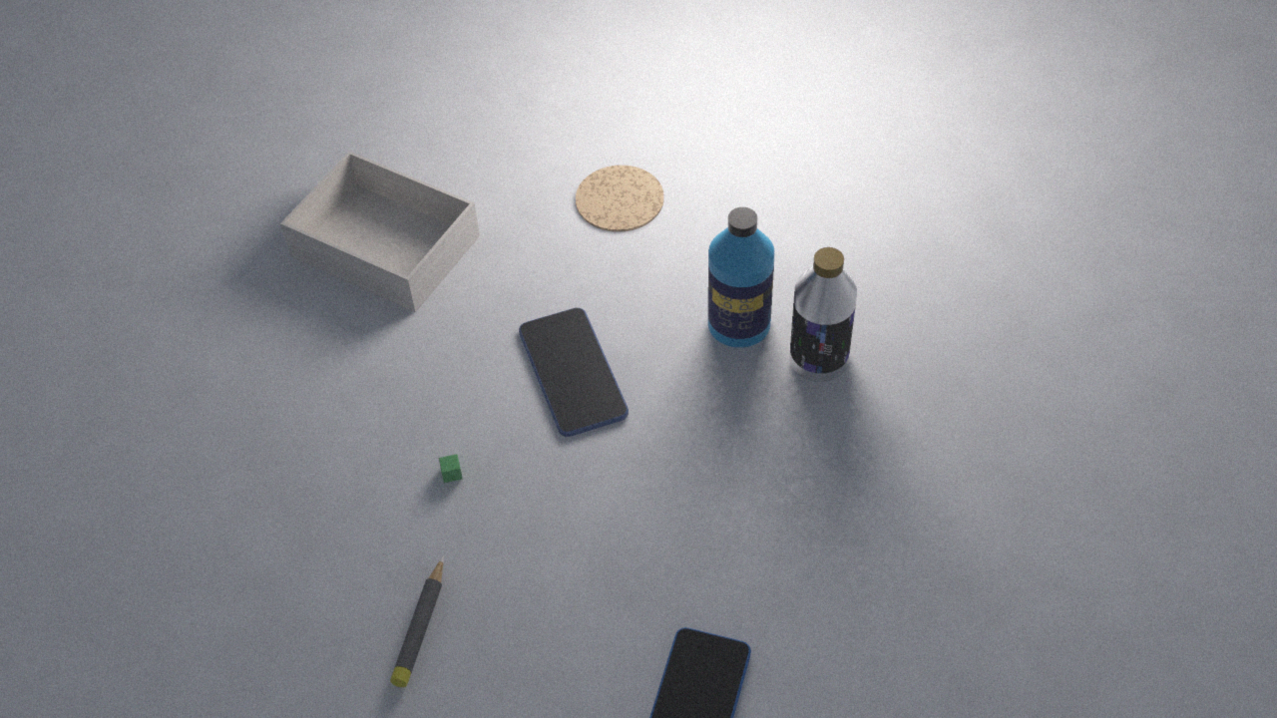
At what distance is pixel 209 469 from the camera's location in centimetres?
160.1

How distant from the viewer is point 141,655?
58.00 inches

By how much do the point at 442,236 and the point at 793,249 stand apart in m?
0.394

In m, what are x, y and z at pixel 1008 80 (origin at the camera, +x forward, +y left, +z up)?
(1.919, -0.455, 0.343)

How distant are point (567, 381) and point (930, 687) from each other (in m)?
0.491

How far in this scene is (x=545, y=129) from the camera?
1891 mm

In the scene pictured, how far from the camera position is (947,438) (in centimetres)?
159.7

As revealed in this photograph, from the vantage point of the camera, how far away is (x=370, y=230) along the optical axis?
179.3 centimetres

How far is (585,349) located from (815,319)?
25.9 centimetres

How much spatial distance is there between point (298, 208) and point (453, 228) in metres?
0.180

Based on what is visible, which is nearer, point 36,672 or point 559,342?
point 36,672

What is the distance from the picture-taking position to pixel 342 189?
181.3 centimetres

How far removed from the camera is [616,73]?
6.392ft

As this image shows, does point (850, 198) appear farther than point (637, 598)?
Yes

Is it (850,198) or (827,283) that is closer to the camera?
(827,283)

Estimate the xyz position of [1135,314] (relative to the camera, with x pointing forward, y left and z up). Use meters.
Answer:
(1.688, -0.539, 0.048)

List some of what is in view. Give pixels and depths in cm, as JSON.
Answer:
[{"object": "block", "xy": [450, 468], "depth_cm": 156.9}]

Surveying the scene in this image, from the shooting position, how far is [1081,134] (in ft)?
6.097
